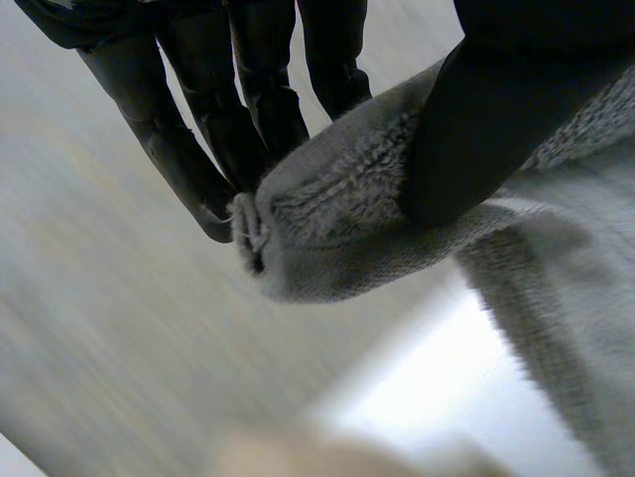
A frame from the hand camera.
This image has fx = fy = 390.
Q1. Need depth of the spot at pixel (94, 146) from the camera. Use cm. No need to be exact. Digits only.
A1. 45

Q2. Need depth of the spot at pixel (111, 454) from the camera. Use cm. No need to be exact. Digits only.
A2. 48

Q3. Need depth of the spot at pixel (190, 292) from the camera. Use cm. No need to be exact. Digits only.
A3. 50

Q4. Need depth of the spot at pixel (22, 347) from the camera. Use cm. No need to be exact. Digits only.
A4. 45

